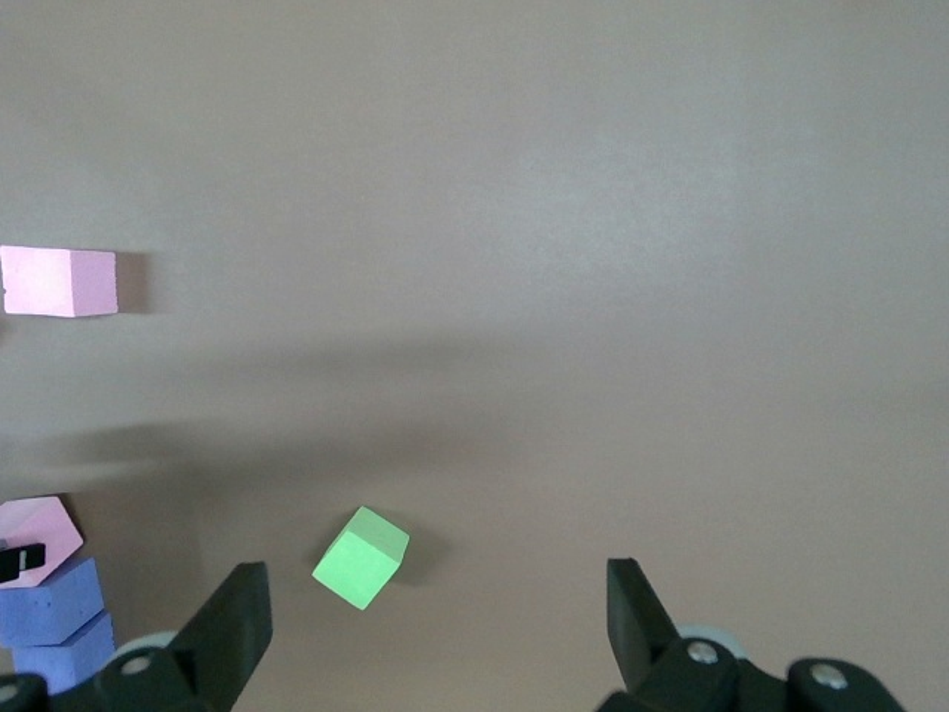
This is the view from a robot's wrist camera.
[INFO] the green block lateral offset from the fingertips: Left: 3.7 inches
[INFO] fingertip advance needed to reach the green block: 13.5 inches
